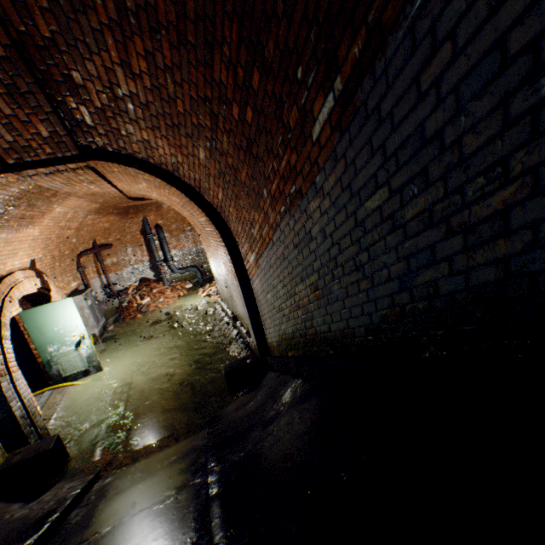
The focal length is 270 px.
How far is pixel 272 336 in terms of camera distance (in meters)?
4.82

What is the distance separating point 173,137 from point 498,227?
359cm

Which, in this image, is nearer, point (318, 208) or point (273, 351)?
point (318, 208)

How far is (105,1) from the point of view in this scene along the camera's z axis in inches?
87.4

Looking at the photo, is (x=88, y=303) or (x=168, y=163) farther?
(x=88, y=303)

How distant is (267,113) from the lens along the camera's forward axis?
2279 millimetres

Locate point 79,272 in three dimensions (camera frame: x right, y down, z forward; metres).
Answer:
(-6.90, -0.02, 9.74)

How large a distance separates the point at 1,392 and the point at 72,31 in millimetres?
5248

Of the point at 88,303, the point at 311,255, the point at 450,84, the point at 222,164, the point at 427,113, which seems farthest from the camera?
the point at 88,303

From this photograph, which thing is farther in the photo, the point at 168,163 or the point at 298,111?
the point at 168,163

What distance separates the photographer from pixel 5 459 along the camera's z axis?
414cm

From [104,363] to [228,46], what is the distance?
28.9ft

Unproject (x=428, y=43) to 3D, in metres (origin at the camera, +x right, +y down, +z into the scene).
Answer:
(0.61, -0.90, 1.07)

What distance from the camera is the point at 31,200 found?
500 cm

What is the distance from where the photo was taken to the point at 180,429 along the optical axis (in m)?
5.16

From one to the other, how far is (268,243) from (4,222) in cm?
496

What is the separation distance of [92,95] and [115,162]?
0.97 metres

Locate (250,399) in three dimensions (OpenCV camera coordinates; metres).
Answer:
(-0.35, 2.04, 4.37)

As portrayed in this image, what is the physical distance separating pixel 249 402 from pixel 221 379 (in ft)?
6.63

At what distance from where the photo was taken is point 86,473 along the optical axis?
13.7 feet

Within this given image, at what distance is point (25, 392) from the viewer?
484cm

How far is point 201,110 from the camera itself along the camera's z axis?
289cm

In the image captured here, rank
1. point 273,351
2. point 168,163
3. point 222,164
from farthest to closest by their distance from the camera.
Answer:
1. point 273,351
2. point 168,163
3. point 222,164
